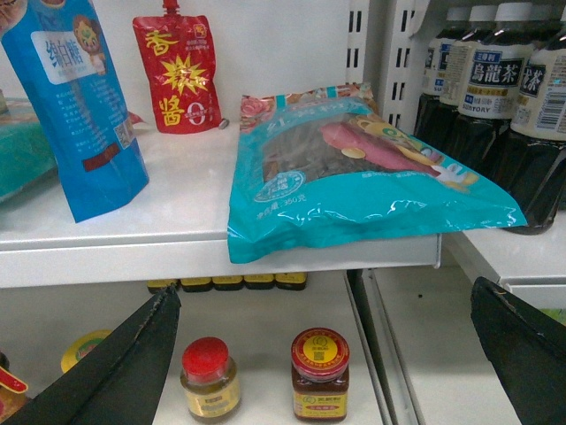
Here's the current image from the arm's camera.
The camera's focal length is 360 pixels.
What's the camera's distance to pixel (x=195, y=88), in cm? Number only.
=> 50.2
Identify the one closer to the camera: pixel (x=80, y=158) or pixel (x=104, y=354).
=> pixel (x=104, y=354)
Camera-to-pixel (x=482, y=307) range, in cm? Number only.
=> 9.5
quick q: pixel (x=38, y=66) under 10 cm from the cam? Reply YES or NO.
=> NO
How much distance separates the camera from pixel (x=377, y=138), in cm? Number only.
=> 34.1
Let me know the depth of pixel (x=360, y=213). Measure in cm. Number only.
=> 24.6
